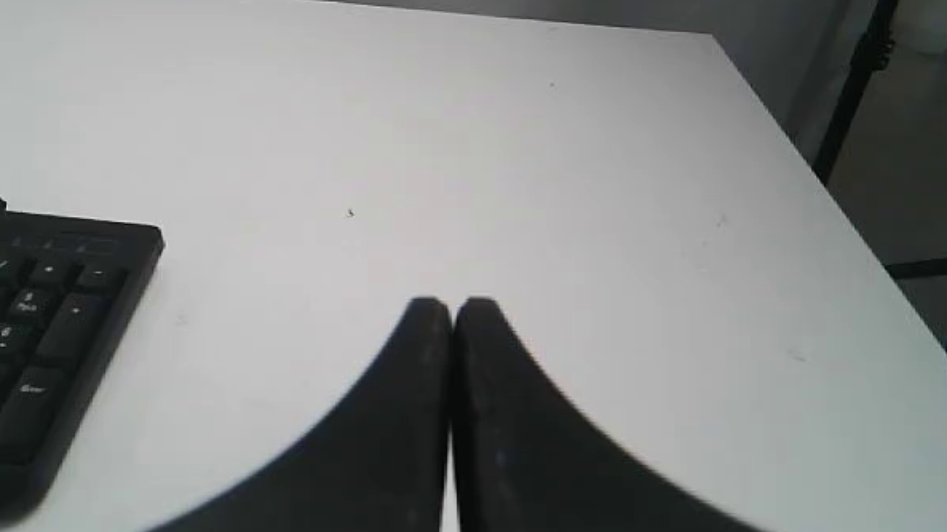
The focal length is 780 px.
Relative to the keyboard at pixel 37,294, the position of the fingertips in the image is lower.
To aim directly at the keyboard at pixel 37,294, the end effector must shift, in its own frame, down.
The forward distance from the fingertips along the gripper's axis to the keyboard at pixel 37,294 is 189mm.
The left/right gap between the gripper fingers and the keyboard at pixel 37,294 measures 165mm left.
